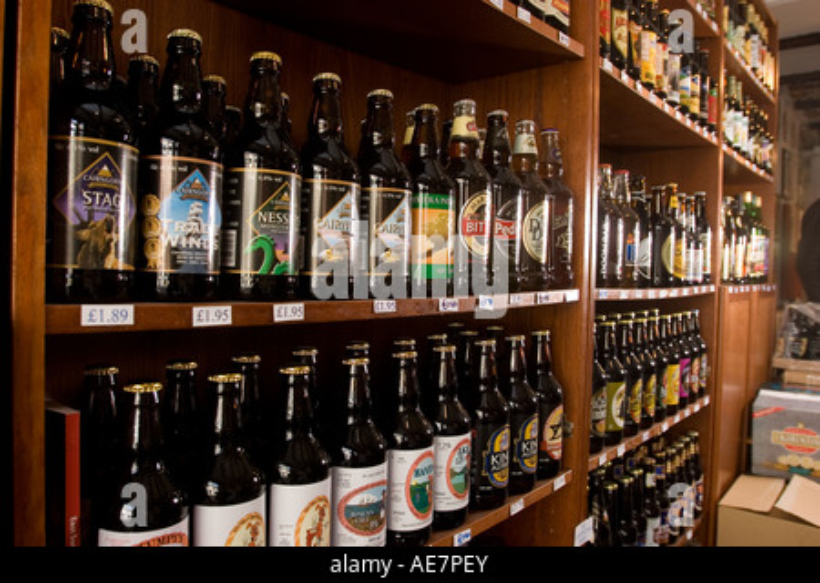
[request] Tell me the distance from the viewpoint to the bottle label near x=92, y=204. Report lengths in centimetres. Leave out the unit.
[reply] 73.0
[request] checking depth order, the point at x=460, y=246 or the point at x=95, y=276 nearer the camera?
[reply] point at x=95, y=276
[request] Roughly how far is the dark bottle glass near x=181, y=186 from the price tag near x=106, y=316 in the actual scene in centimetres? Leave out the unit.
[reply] 14.3
